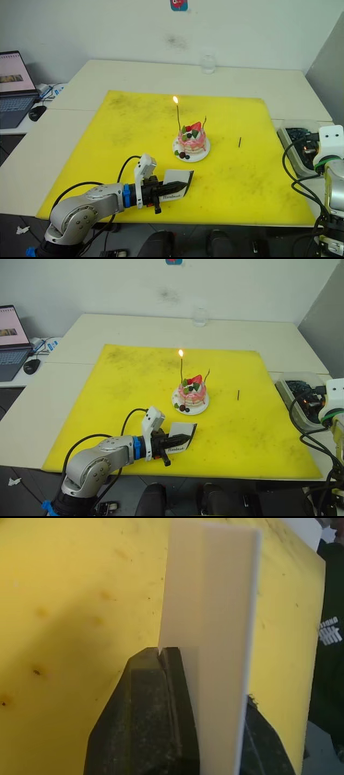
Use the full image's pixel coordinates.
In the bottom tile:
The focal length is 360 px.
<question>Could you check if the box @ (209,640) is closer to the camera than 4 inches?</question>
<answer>Yes.</answer>
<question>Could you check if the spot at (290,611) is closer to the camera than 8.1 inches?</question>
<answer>No.</answer>
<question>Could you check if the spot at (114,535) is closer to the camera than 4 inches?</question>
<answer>No.</answer>
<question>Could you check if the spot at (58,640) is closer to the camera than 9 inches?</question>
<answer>Yes.</answer>
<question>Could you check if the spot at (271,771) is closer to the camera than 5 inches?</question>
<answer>Yes.</answer>
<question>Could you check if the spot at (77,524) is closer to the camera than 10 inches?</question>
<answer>Yes.</answer>
